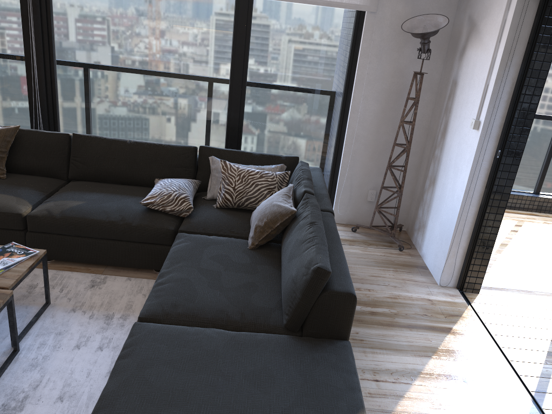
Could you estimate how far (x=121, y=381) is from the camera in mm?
1782

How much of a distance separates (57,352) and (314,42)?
291 centimetres

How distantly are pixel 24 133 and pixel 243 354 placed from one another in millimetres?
2691

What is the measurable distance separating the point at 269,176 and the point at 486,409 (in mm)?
1937

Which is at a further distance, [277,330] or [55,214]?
[55,214]

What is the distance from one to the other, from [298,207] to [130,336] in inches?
49.8

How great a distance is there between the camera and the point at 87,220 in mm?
3068

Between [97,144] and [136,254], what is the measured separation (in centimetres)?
104

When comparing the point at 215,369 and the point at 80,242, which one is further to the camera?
the point at 80,242

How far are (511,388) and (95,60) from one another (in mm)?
3765

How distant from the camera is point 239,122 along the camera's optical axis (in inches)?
161

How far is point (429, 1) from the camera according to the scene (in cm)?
367

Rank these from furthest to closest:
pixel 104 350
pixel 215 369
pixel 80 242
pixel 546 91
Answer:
1. pixel 546 91
2. pixel 80 242
3. pixel 104 350
4. pixel 215 369

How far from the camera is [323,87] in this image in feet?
13.1

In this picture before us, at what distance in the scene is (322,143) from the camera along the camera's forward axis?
13.7 ft

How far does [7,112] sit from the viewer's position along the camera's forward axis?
4094 mm

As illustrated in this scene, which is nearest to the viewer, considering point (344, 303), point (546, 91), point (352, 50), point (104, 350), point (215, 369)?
point (215, 369)

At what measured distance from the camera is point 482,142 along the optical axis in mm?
3083

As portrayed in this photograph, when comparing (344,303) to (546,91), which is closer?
(344,303)

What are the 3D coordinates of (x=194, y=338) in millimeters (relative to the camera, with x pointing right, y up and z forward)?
(-351, -532, 2053)

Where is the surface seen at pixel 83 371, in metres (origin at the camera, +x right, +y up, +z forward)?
(-0.92, -0.75, 2.29)

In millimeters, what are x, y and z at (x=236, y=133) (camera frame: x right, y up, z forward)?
(-341, 697, 4118)

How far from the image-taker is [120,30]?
12.6 feet
